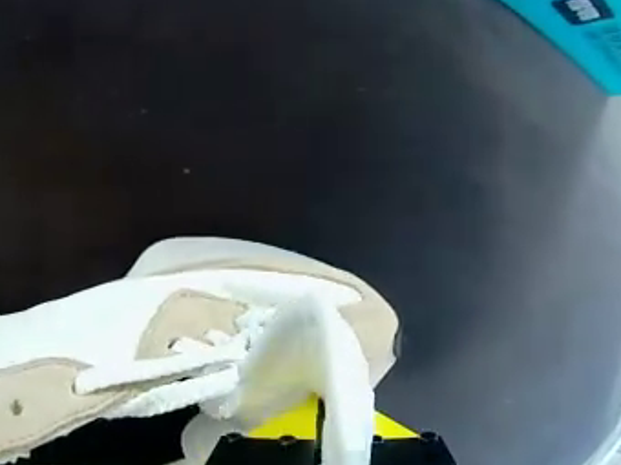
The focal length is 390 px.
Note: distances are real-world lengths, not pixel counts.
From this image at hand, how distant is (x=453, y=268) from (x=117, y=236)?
223 millimetres

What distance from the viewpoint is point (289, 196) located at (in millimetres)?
207

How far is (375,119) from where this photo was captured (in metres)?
0.232

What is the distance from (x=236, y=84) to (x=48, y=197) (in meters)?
0.111

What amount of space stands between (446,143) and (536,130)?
0.459 ft

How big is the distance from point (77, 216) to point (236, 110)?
0.096 meters

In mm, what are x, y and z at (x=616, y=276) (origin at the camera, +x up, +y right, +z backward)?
(-60, 472, -455)

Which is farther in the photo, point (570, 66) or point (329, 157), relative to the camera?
point (570, 66)

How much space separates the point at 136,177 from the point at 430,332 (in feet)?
0.706

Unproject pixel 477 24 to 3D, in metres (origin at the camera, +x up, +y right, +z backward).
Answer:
(0.186, 0.143, -0.279)

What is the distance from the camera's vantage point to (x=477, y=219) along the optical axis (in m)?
0.279

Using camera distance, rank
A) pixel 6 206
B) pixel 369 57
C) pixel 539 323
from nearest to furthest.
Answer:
1. pixel 6 206
2. pixel 369 57
3. pixel 539 323

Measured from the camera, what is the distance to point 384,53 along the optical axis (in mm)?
234

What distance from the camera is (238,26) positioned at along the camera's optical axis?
0.189 m

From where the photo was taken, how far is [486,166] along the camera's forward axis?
283 mm

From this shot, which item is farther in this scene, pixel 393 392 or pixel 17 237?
pixel 393 392

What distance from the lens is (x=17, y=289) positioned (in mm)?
143

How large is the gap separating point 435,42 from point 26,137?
10.70 inches

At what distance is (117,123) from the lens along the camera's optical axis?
0.164m

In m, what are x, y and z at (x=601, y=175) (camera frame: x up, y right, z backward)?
(0.085, 0.393, -0.411)

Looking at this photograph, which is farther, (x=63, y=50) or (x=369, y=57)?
(x=369, y=57)

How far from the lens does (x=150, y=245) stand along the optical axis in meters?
0.174

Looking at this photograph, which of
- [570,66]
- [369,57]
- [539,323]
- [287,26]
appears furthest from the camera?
[570,66]
